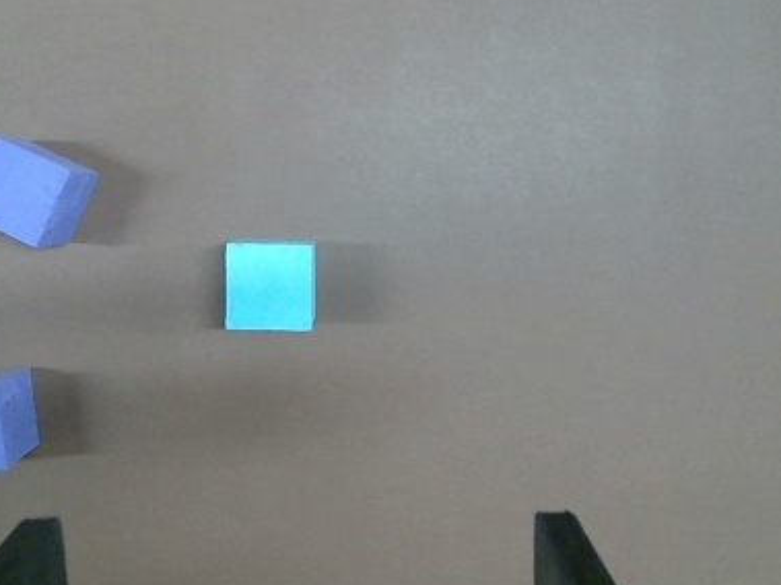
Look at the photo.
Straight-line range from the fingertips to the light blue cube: 37.8 cm.
